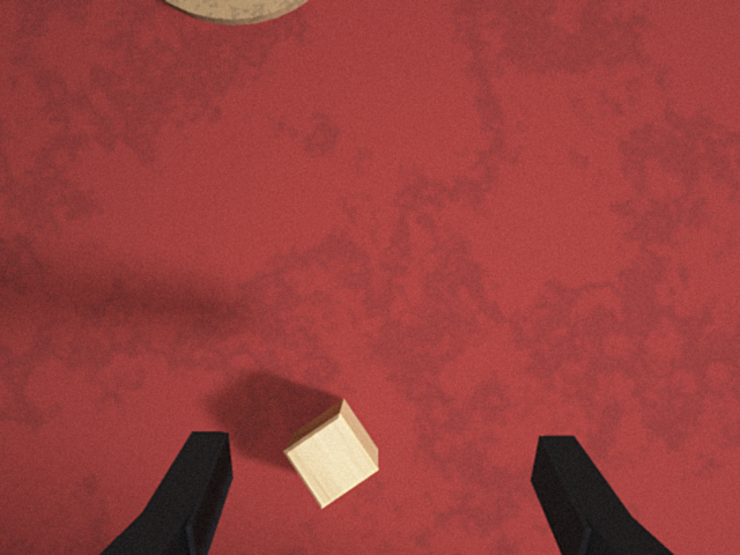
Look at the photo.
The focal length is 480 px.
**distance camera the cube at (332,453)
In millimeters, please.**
The cube at (332,453) sits about 159 millimeters away.

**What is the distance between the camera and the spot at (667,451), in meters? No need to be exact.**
Roughly 0.18 meters from the viewpoint.

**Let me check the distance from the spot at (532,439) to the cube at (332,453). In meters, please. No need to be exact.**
I'd say 0.08 meters.

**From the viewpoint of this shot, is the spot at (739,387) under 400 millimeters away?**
Yes.

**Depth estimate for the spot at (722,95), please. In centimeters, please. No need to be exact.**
I'd say 18 centimeters.

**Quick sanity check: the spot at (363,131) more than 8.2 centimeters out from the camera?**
Yes.

